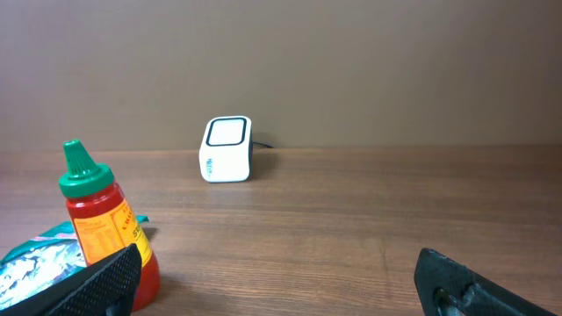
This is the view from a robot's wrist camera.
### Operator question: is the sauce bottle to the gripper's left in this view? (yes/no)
Yes

